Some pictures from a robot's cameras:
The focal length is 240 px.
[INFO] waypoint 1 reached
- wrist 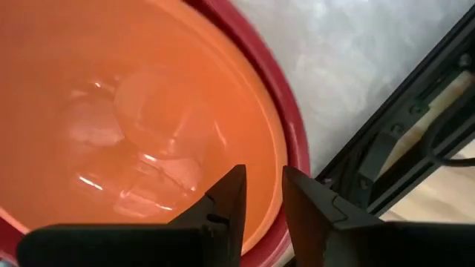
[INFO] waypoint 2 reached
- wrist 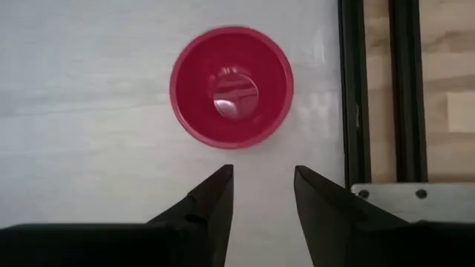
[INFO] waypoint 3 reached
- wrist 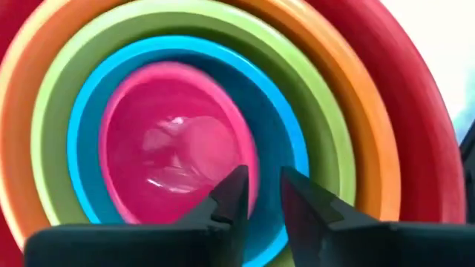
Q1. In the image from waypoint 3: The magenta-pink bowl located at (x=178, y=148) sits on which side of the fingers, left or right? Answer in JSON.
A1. {"value": "left"}

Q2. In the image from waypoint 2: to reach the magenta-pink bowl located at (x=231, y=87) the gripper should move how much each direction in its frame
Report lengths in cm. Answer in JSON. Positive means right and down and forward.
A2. {"right_cm": -1.8, "down_cm": -0.7, "forward_cm": 19.2}

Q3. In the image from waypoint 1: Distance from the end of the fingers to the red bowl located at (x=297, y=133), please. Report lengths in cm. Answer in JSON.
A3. {"value_cm": 4.0}

